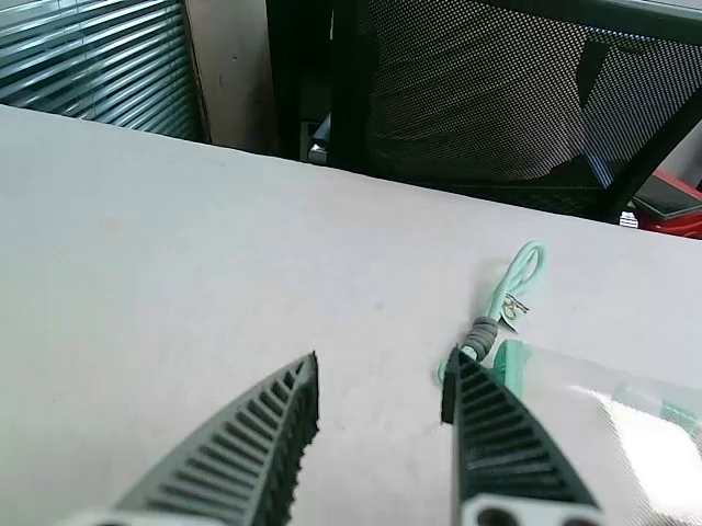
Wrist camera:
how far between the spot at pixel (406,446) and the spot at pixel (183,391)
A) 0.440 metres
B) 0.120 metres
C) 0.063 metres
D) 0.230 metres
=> B
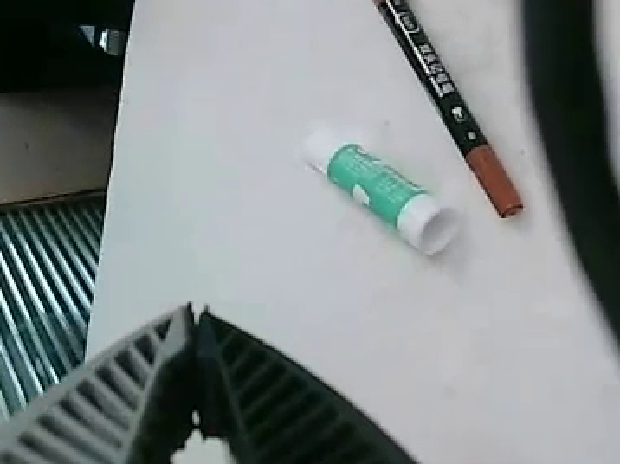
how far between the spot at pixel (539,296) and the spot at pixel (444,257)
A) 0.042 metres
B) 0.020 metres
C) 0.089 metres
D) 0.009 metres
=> A
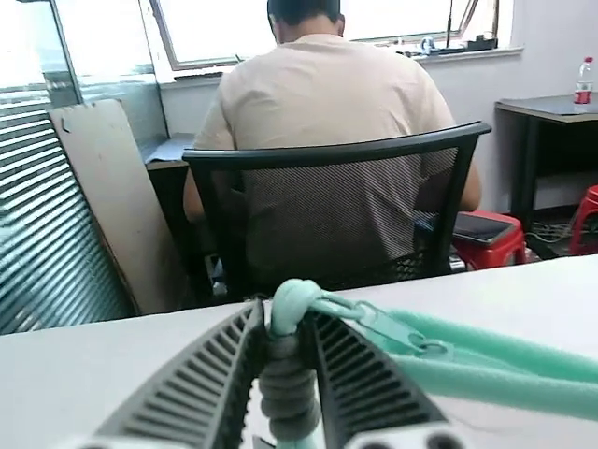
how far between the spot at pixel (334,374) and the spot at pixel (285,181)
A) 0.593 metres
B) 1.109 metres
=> A
